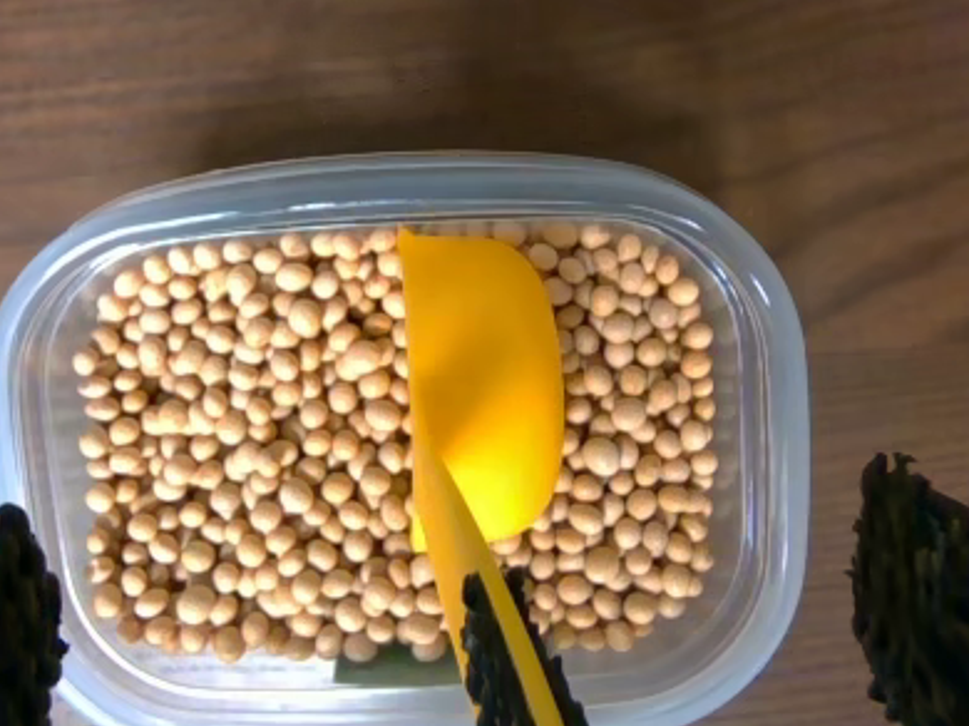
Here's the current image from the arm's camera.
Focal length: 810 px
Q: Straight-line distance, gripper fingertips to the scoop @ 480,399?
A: About 5.3 cm straight-line.
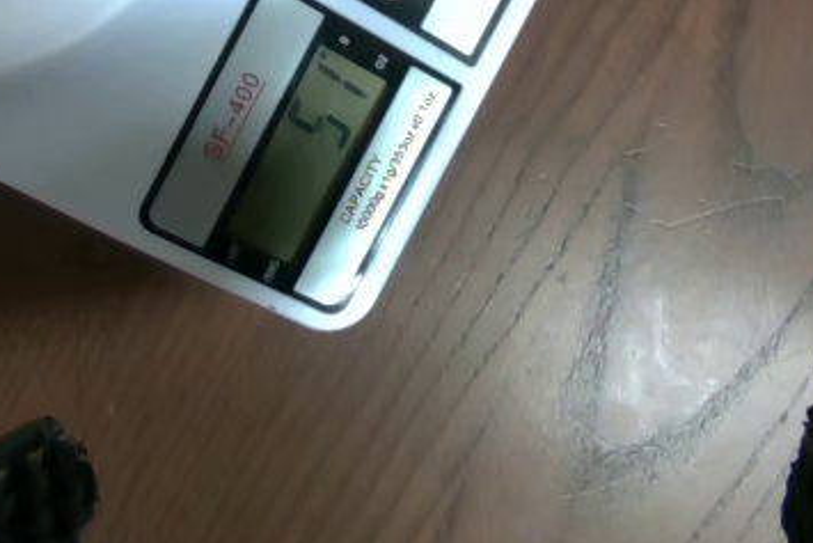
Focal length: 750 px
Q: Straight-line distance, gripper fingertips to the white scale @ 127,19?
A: About 13.0 cm straight-line.
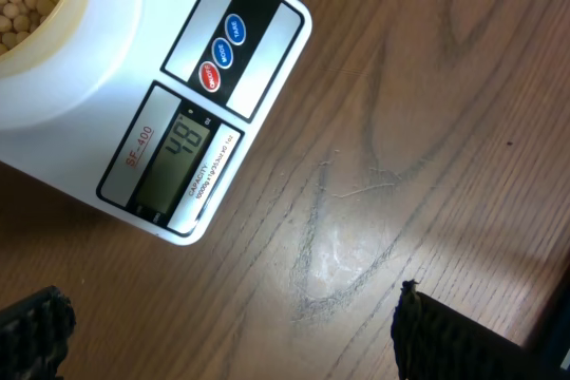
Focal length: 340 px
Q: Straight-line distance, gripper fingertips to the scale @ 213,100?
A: About 12.3 cm straight-line.
